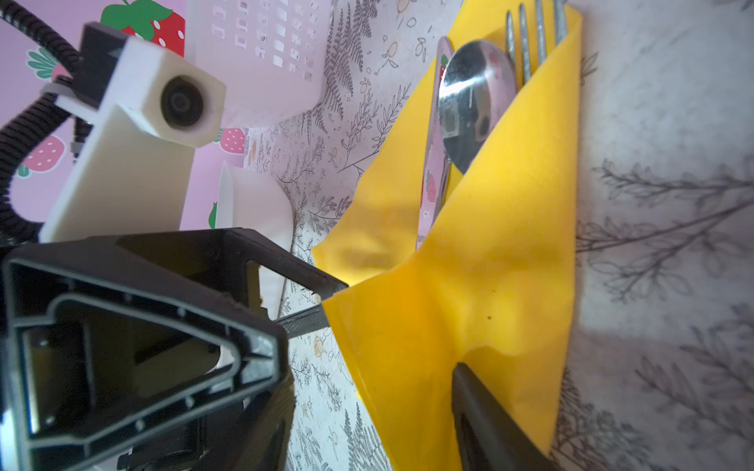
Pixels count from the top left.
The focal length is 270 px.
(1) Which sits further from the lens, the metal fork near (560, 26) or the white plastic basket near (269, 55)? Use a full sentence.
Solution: When the white plastic basket near (269, 55) and the metal fork near (560, 26) are compared by camera distance, the farther is the white plastic basket.
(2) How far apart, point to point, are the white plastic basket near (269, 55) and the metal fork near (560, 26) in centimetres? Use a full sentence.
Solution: The white plastic basket near (269, 55) and the metal fork near (560, 26) sit about 19.0cm from each other.
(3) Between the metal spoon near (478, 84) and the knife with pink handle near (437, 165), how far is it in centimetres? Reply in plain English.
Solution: Straight-line distance, the knife with pink handle near (437, 165) to the metal spoon near (478, 84): 3.9cm.
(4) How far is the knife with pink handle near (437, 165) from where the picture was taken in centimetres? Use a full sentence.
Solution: The knife with pink handle near (437, 165) appears at a camera distance of 13.0cm.
